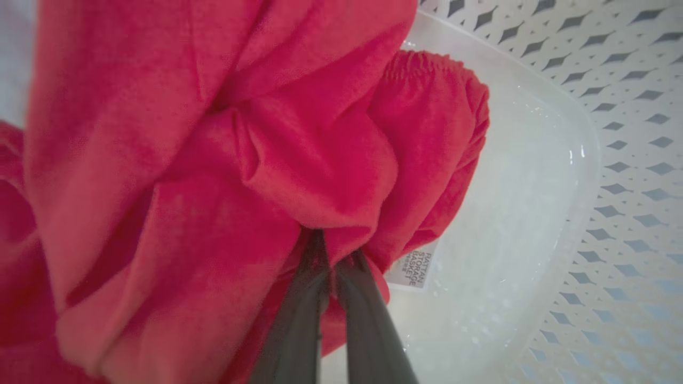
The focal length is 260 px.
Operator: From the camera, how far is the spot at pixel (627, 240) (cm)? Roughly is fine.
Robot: roughly 15cm
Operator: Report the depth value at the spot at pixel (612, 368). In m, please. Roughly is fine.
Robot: roughly 0.16m
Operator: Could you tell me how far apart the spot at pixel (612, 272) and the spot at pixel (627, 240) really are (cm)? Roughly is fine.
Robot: roughly 2cm
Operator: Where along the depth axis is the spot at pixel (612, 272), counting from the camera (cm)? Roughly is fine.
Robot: roughly 15cm
